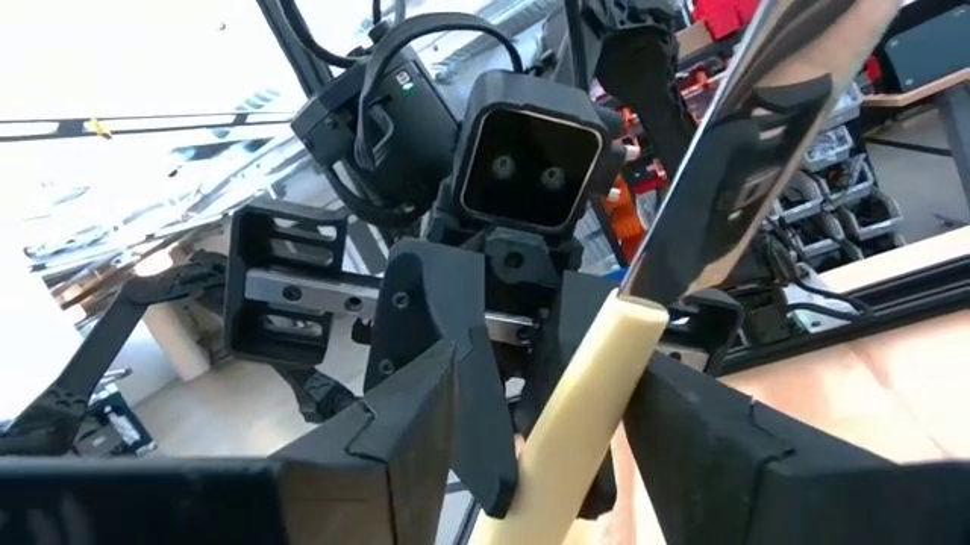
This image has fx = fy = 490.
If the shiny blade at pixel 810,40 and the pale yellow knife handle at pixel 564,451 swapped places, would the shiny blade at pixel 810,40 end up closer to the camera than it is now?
no
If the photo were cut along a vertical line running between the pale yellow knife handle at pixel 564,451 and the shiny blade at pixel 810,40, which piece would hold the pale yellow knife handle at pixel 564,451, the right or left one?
left
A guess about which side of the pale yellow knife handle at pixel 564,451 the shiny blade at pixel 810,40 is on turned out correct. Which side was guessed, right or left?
right
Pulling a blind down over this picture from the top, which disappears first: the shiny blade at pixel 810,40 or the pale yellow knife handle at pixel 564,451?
the shiny blade
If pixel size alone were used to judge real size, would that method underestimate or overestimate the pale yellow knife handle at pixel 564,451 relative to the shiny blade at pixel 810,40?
underestimate
